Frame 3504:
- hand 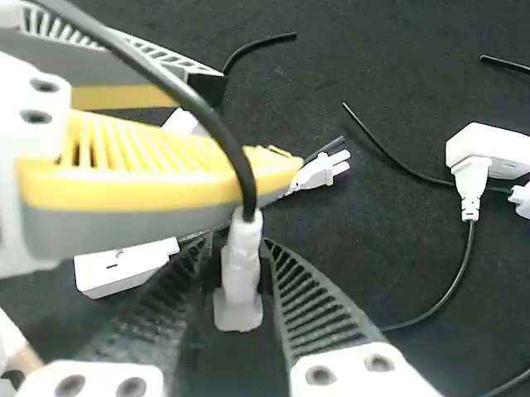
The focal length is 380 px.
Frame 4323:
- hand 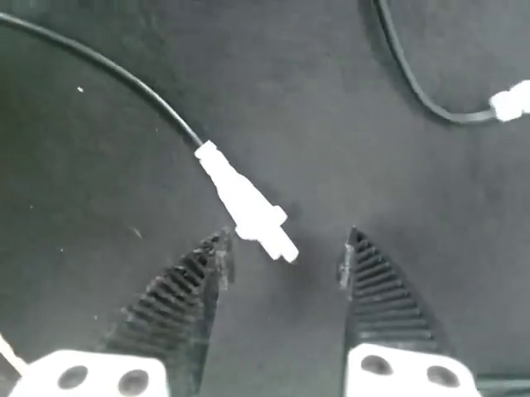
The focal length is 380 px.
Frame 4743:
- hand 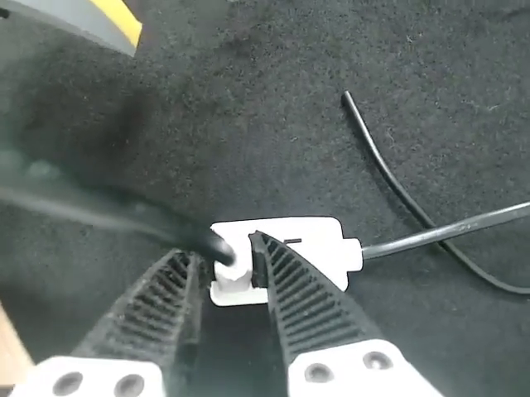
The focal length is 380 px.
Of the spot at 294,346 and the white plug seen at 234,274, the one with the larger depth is the white plug seen at 234,274.
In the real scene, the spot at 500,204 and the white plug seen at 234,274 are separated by 117 mm, point to point.
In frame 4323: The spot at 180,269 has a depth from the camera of 106 mm.
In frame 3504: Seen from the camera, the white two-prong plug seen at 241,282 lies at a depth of 110 mm.
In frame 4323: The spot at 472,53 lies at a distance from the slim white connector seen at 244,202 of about 100 mm.
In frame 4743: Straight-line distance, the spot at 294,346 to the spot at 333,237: 59 mm.
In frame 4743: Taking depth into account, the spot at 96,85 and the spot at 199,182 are 67 mm apart.
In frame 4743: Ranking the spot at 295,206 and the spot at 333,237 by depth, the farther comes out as the spot at 295,206.
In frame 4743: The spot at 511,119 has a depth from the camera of 167 mm.
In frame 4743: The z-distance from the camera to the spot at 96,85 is 172 mm.
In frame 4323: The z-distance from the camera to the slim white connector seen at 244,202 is 150 mm.
